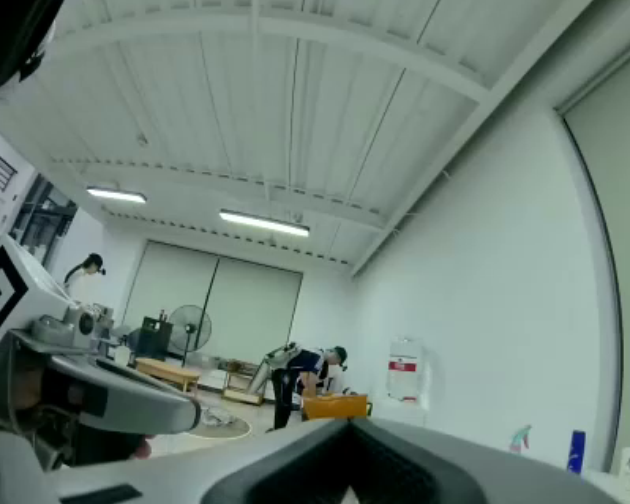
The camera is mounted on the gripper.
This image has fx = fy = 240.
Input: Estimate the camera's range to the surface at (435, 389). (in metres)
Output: 1.163
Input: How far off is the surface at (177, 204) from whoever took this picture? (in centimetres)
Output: 372.6
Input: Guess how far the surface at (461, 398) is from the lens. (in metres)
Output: 0.910
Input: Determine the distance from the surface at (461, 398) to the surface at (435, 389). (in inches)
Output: 10.6
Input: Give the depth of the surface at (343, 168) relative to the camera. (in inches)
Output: 92.4
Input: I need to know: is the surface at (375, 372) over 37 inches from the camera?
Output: Yes
